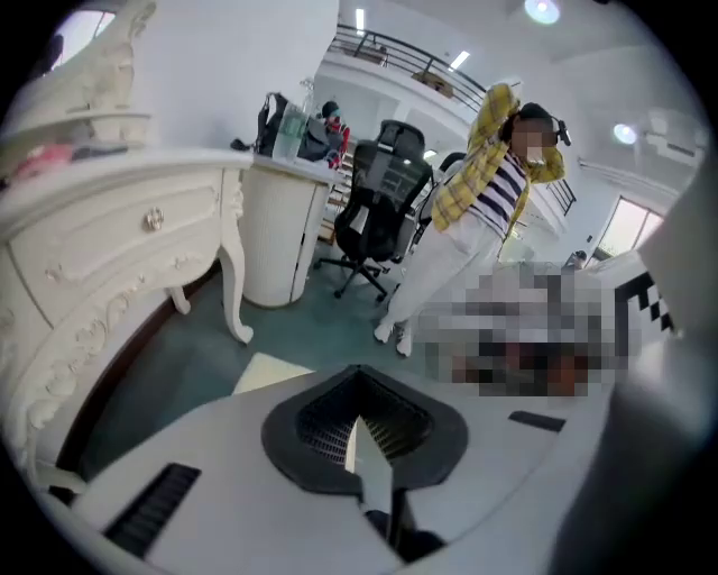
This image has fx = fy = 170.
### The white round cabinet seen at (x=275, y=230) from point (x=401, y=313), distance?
82.3 centimetres

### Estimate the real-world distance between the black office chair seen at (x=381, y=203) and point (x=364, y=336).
Approximately 83.2 centimetres.

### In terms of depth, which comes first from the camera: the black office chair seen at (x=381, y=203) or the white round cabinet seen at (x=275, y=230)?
The white round cabinet sits closer.

